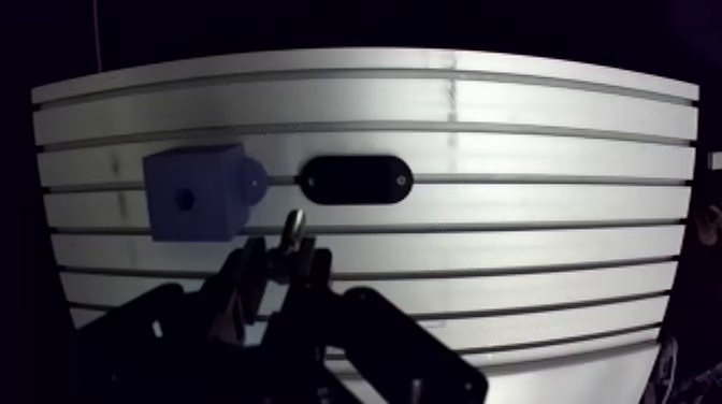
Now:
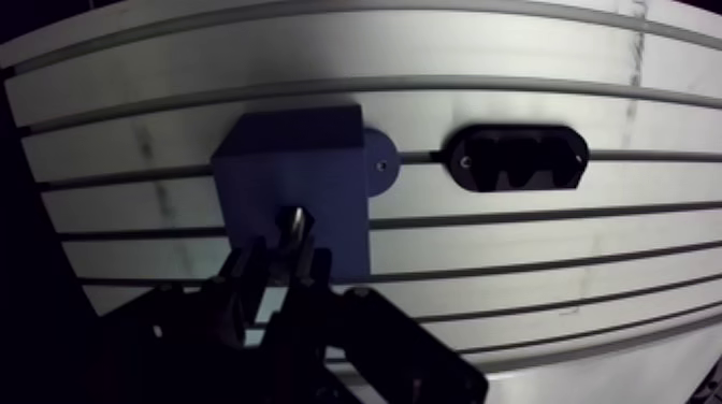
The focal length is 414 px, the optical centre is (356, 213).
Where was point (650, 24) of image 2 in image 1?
[465, 73]
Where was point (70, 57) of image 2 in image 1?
[77, 102]
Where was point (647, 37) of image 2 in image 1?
[457, 82]
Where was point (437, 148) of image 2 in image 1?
[295, 174]
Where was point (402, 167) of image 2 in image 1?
[269, 187]
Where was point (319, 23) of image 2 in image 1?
[221, 90]
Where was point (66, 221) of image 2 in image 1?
[56, 218]
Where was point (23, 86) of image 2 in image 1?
[44, 118]
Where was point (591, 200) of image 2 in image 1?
[429, 217]
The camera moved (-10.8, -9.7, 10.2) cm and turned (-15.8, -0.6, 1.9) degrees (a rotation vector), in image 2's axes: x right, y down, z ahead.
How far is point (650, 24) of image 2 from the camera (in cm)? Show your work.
Match in image 1: (465, 73)
Lens distortion: too large to triangulate
Depth by eye ≈ 21.4 cm
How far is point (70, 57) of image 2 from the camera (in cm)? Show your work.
Match in image 1: (77, 102)
Lens distortion: too large to triangulate
Depth by eye ≈ 22.1 cm
